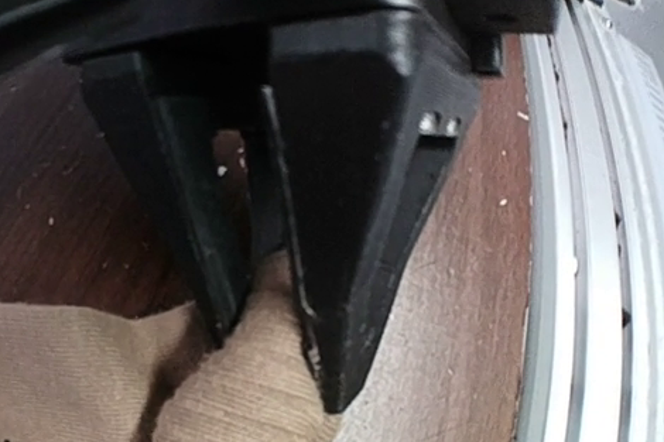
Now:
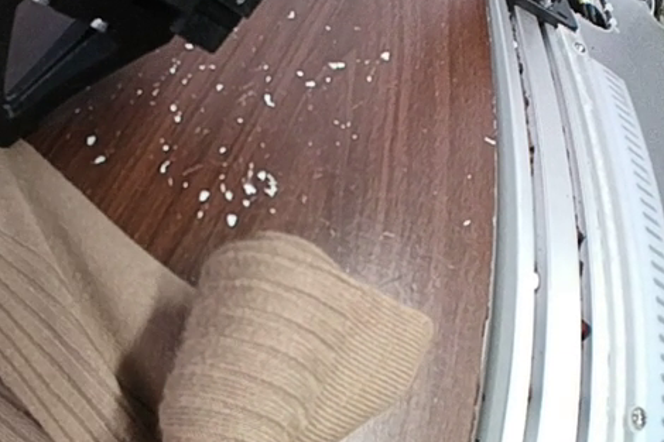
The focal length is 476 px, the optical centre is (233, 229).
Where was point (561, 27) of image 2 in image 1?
[587, 1]
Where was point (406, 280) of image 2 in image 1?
[442, 264]
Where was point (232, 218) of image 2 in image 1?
hidden
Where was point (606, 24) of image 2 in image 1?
[631, 1]
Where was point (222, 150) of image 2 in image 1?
hidden
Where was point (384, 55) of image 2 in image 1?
hidden
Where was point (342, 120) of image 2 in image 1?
hidden
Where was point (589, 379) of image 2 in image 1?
[630, 371]
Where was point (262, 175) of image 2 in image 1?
hidden
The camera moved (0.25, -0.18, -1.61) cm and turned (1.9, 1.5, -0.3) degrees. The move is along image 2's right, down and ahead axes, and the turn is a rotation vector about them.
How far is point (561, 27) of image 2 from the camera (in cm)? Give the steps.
In image 1: (587, 1)
Lens distortion: too large to triangulate
Depth: about 29.2 cm
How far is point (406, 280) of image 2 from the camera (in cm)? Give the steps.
In image 1: (442, 264)
Lens distortion: too large to triangulate
Depth: about 16.2 cm
